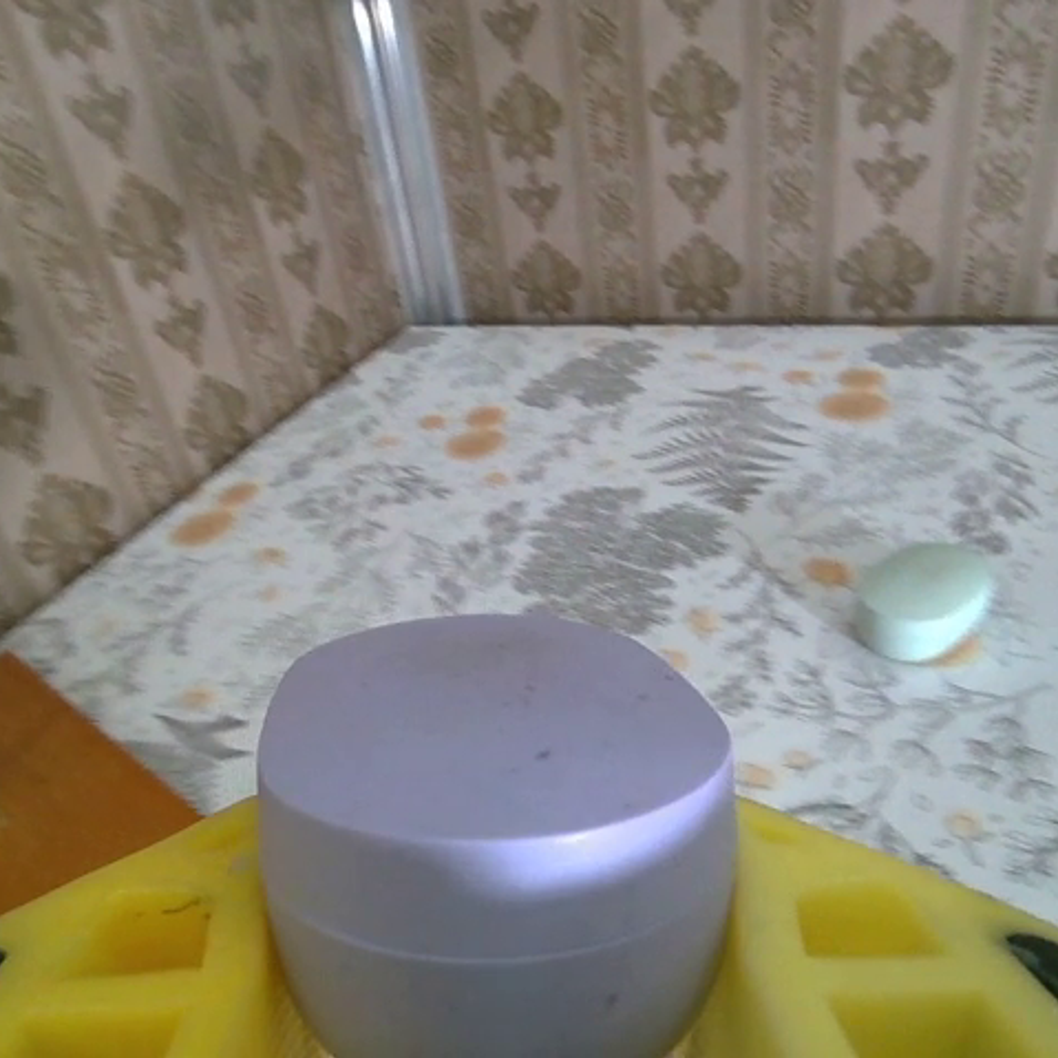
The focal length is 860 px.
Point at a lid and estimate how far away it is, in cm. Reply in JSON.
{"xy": [491, 785], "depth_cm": 5.9}
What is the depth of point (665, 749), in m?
0.064
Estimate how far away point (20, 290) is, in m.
0.478
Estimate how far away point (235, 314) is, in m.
0.628
